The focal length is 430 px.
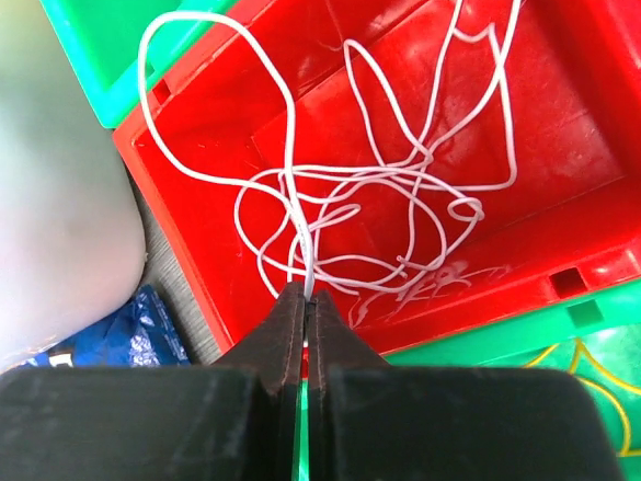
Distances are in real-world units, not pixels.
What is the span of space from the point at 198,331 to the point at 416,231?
168mm

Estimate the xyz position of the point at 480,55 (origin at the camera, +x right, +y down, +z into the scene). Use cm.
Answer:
(6.4, -7.4, 17.1)

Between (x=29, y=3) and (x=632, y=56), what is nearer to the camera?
(x=632, y=56)

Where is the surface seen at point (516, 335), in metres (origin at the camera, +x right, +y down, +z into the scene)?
(0.053, 0.026, 0.116)

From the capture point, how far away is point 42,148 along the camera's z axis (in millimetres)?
219

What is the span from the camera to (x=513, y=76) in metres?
0.169

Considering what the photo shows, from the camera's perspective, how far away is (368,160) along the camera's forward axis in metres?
0.202

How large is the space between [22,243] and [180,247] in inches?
3.67

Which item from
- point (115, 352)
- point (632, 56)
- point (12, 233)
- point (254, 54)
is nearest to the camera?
point (632, 56)

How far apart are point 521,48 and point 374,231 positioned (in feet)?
0.317

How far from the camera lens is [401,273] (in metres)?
0.203

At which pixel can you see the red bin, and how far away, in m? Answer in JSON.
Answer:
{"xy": [554, 115], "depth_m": 0.166}

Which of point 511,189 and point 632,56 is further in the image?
point 511,189

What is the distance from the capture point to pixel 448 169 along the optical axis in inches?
7.41

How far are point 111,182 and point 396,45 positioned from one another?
18.1 centimetres

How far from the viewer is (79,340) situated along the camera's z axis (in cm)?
29.4

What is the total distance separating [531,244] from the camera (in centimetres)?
14.0

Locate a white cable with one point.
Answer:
[401, 203]

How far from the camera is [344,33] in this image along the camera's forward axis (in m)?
0.171
